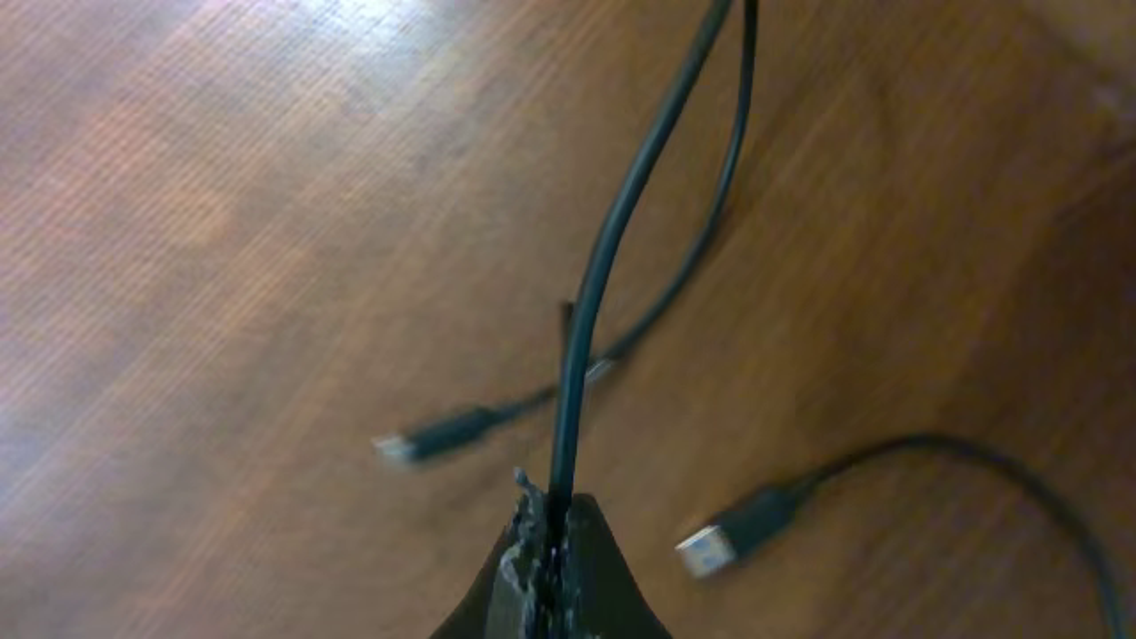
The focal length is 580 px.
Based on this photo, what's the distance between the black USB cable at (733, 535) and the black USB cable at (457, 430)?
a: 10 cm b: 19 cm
a
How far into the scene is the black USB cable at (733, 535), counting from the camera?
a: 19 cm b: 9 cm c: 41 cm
a
